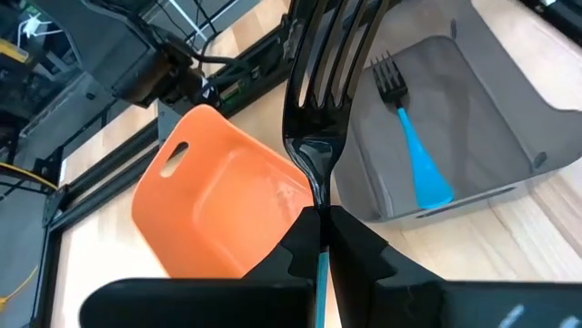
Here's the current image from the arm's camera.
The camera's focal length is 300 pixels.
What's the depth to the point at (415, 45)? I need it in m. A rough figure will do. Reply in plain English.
The range from the camera to the point at (415, 45) is 0.30 m.
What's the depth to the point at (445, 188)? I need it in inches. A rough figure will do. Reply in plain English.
The range from the camera to the point at (445, 188) is 7 in.
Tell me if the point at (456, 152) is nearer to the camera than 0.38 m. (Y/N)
Y.
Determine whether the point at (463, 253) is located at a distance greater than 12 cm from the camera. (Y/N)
Y.
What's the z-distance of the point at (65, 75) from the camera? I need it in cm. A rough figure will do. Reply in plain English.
The point at (65, 75) sits 231 cm from the camera.
